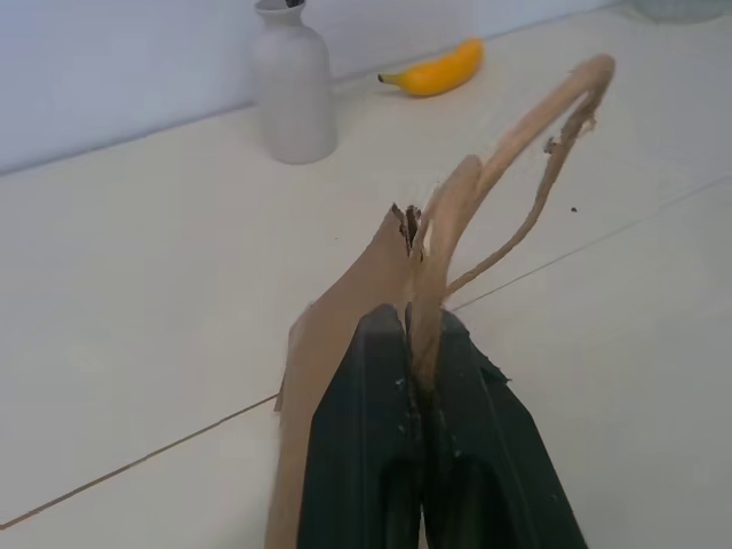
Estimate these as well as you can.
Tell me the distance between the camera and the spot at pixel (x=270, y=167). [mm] about 463 millimeters
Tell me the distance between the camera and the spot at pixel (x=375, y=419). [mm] about 61 millimeters
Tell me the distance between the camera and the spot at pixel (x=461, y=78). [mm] about 552 millimeters
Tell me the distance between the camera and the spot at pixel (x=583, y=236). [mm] about 356 millimeters
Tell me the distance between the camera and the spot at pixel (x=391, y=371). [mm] about 68 millimeters
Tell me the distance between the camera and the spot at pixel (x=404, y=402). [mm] about 64 millimeters
